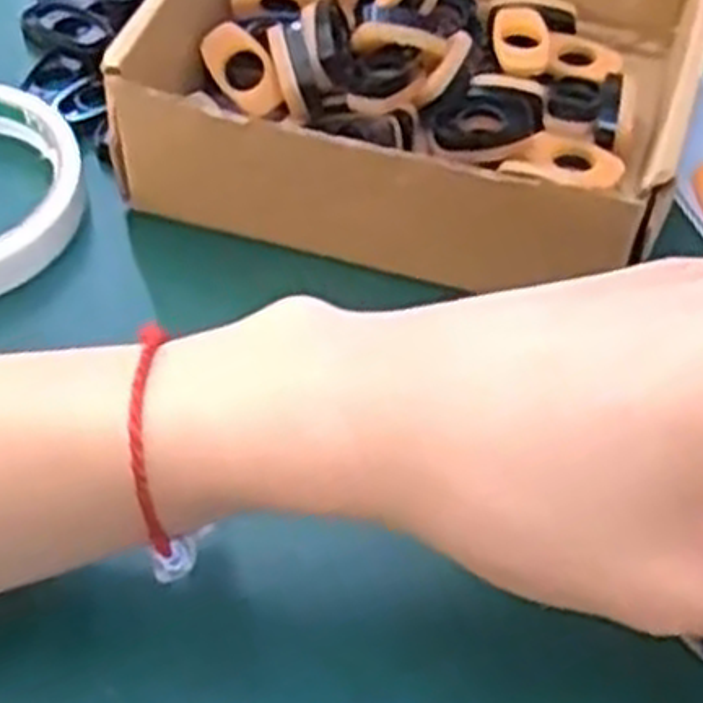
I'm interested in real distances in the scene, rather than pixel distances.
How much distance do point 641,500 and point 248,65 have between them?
0.232m

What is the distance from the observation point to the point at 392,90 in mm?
380

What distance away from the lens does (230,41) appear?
39.2cm

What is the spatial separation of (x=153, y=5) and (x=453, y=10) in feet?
0.376

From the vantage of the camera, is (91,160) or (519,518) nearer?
(519,518)

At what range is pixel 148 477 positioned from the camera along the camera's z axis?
0.235m

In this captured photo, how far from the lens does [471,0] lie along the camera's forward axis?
1.404 ft

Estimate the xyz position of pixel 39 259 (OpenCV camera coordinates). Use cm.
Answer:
(-9.5, -2.8, 36.3)

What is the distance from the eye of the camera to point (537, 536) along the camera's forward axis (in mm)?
228

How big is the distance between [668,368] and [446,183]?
0.398 feet

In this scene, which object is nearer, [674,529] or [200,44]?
[674,529]

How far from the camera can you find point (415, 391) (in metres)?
0.233

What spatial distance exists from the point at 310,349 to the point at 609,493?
0.065 metres

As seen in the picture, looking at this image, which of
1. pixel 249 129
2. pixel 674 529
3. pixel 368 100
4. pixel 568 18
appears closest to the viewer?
pixel 674 529

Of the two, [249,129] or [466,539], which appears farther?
[249,129]

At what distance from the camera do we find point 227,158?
348 millimetres

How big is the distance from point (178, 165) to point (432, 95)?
0.090 metres

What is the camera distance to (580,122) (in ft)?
1.275

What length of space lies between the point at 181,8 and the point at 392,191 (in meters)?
0.101

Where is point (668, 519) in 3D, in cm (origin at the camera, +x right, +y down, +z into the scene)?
(5.9, 3.1, 22.3)

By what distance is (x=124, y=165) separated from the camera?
0.371 m

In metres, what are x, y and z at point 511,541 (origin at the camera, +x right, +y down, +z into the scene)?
(0.031, 0.036, 0.229)

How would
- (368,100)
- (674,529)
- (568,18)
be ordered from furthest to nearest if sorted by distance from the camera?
(568,18), (368,100), (674,529)
